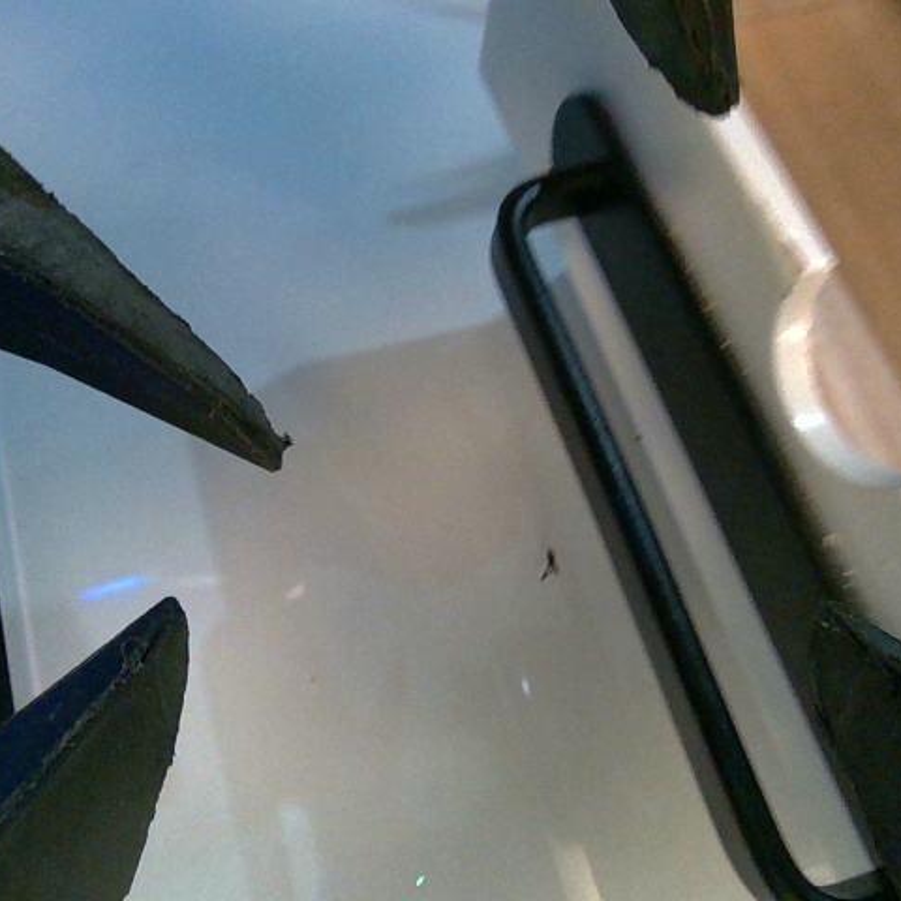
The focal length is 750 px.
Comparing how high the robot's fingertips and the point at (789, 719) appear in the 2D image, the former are higher.
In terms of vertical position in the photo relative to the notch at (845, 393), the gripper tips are further down.
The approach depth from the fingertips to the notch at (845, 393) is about 0.111 m.
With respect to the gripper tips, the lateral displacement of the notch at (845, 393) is 0.106 m to the right.
